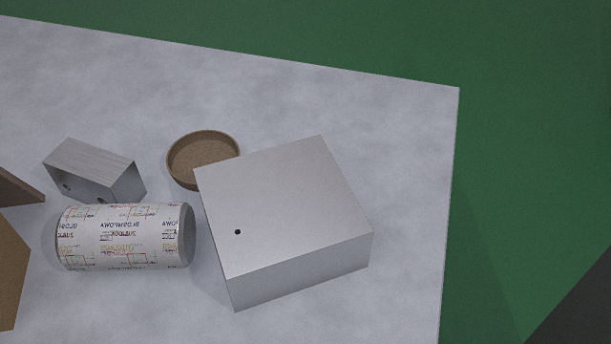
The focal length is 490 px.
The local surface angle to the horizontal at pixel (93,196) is 89°.
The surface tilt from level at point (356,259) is 90°.
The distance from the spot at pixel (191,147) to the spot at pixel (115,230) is 17.7 centimetres.
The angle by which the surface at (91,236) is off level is 32°.
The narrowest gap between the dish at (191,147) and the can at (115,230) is 4.5 centimetres.
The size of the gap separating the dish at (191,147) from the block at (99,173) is 3.1 centimetres.
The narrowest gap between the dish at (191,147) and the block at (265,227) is 1.6 centimetres.
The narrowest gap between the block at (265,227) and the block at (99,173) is 7.1 centimetres.
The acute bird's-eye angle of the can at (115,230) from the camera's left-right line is 2°.
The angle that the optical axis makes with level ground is 50°.
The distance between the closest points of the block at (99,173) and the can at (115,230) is 1.0 centimetres.
